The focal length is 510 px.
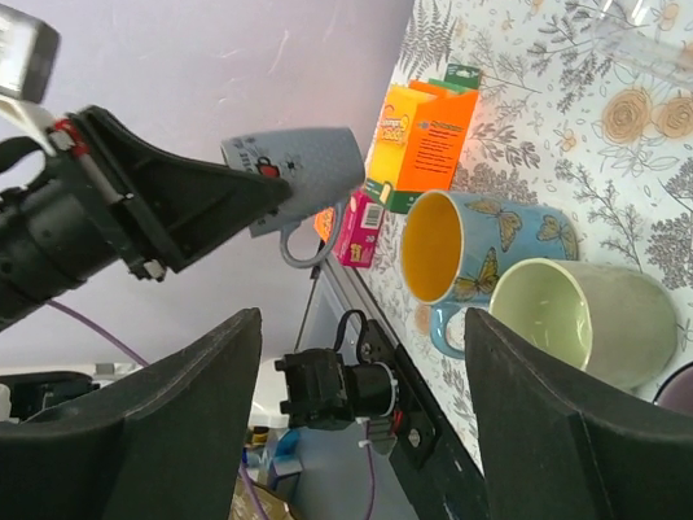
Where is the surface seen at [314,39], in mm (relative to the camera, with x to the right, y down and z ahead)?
(-43, -293, 671)

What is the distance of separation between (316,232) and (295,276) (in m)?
0.09

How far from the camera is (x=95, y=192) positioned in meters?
0.27

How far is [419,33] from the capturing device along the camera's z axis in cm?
62.7

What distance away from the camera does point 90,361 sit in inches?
33.24

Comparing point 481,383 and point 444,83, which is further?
point 444,83

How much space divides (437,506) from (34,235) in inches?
18.30

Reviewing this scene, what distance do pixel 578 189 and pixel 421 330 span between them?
10.02 inches

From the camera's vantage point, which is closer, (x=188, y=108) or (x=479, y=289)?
(x=479, y=289)

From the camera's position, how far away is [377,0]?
669 mm

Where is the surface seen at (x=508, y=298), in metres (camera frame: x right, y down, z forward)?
(0.112, 0.027, 0.347)

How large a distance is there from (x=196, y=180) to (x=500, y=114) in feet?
1.02

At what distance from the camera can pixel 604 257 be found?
36.9 centimetres

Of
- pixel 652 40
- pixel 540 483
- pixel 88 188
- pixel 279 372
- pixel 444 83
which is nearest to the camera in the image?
pixel 540 483

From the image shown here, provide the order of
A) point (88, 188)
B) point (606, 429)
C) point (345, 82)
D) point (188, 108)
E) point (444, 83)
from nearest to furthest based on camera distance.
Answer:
point (606, 429)
point (88, 188)
point (444, 83)
point (188, 108)
point (345, 82)

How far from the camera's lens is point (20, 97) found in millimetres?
255

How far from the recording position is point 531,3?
450 millimetres

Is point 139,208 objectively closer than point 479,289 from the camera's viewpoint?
Yes

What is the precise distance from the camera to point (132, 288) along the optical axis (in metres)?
0.80

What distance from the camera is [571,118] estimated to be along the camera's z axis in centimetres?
40.2

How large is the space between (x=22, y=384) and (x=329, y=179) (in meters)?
0.40

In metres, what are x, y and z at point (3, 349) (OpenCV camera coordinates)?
(-0.518, 0.135, 0.785)

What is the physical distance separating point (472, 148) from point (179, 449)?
1.584 ft
